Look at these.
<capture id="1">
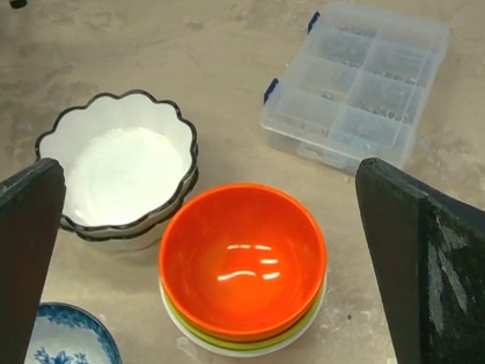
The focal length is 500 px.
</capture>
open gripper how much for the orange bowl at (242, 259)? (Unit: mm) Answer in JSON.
{"estimate_mm": 110}

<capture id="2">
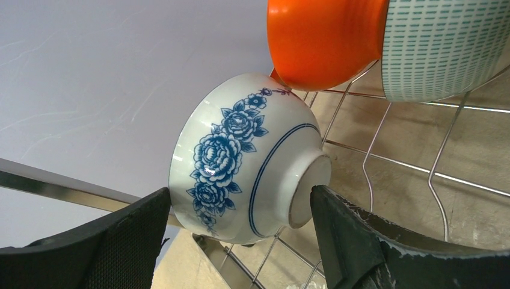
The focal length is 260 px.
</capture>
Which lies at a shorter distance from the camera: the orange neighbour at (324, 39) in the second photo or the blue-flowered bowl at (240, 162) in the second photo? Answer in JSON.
{"estimate": "blue-flowered bowl"}

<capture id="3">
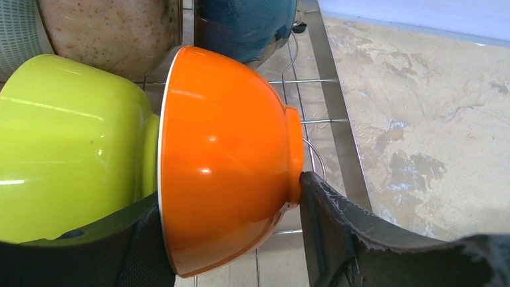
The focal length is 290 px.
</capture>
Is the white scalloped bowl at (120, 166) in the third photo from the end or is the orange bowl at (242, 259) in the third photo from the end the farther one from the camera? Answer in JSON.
{"estimate": "white scalloped bowl"}

